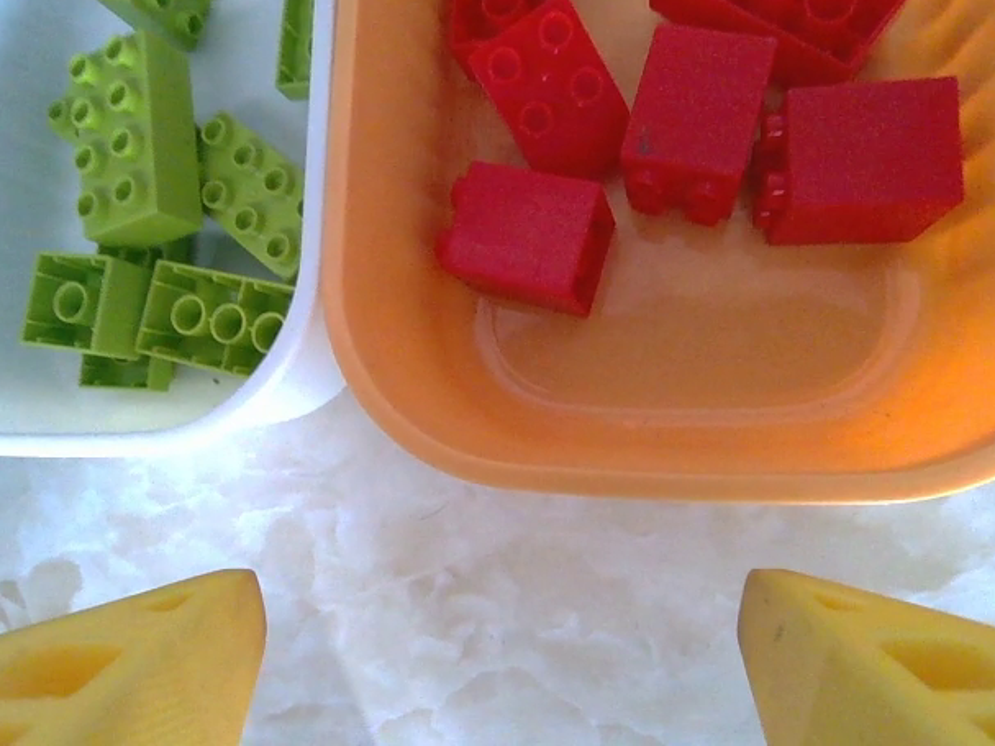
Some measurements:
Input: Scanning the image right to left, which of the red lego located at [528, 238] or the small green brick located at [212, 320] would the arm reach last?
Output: the small green brick
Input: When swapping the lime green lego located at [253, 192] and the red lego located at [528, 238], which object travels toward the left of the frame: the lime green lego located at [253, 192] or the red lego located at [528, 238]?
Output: the red lego
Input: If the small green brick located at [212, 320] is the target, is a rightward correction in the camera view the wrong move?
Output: yes
